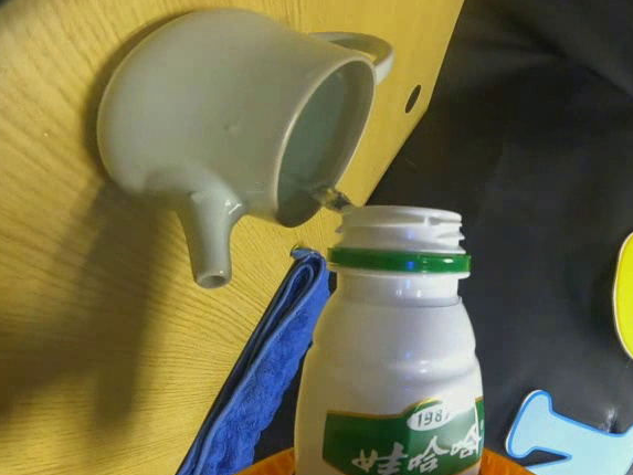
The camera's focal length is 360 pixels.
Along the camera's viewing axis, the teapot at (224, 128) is seven centimetres out.
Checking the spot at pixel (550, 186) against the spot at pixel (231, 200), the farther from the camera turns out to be the spot at pixel (550, 186).
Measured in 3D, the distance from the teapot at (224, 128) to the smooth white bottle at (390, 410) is eight centimetres.
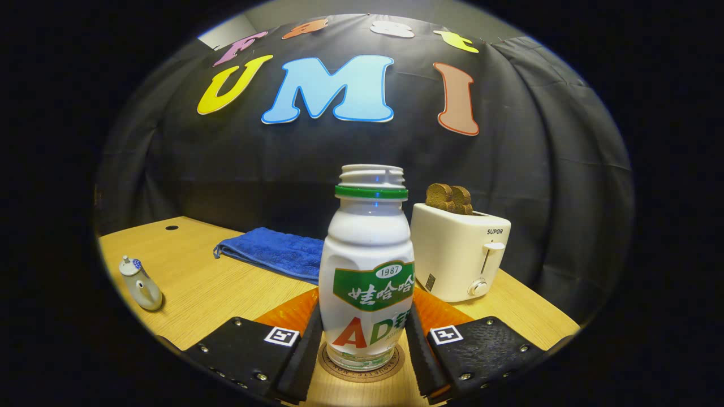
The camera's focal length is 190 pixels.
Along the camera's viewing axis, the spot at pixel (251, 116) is thirty-seven centimetres out.
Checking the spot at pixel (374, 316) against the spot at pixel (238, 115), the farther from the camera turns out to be the spot at pixel (238, 115).
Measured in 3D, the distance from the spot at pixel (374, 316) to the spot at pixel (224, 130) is sixty-three centimetres.
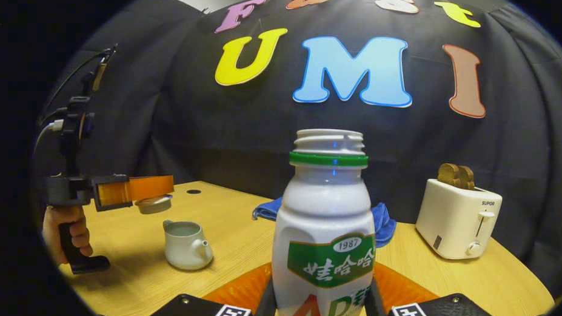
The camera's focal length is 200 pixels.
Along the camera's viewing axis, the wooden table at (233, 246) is thirty-one centimetres out.
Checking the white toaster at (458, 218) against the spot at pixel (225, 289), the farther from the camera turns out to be the white toaster at (458, 218).
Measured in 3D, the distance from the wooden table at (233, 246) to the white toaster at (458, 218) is forty-one centimetres.
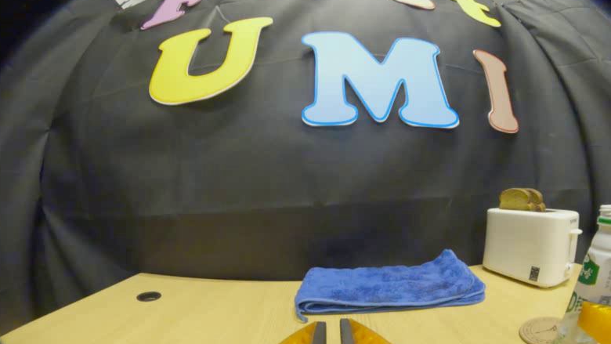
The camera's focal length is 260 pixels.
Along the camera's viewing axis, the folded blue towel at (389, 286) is thirty-seven centimetres out.
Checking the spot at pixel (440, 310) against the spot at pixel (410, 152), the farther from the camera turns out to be the spot at pixel (410, 152).
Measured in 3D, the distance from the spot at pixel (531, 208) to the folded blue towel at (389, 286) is thirty-five centimetres.
